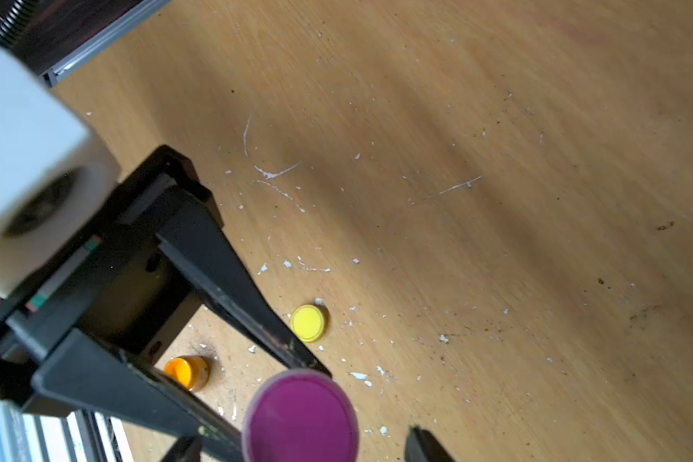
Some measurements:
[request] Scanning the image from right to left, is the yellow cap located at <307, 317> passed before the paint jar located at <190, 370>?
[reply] yes
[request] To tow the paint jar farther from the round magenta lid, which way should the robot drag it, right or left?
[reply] left
